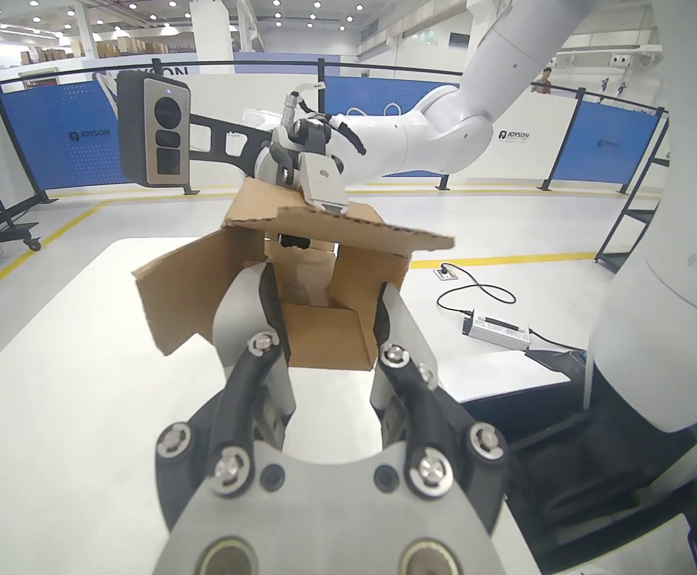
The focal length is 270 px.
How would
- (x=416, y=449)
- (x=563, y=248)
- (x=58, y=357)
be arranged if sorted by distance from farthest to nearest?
(x=563, y=248), (x=58, y=357), (x=416, y=449)

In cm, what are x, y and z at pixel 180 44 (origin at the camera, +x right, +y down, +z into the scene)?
(-247.8, -361.5, 358.1)

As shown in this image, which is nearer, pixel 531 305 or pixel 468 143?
pixel 468 143

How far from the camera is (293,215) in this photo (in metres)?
0.084

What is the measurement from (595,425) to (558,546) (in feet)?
0.845

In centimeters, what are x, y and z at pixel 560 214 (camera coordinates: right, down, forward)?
(217.3, -74.8, 275.4)

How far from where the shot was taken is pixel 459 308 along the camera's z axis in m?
1.470

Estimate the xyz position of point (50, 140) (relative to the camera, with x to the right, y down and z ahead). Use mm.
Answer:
(-2830, -1406, 2154)

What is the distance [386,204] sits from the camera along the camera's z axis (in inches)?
109.66

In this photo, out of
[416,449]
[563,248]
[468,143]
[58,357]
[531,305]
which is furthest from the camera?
[563,248]

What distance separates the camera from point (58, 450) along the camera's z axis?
22.4 centimetres

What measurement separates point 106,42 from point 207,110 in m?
3.216

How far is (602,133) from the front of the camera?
3039mm

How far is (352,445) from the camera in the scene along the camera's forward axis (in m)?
0.274

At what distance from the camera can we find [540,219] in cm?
262.0

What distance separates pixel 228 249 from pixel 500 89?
47.2 cm

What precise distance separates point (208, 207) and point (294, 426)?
2.717 meters

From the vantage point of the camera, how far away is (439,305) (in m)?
1.477

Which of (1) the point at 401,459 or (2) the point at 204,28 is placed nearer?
(1) the point at 401,459

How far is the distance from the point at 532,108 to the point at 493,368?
11.395 feet

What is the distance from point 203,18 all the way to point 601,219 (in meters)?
5.354

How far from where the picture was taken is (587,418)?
59.6 centimetres

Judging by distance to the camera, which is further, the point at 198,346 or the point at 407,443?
the point at 198,346
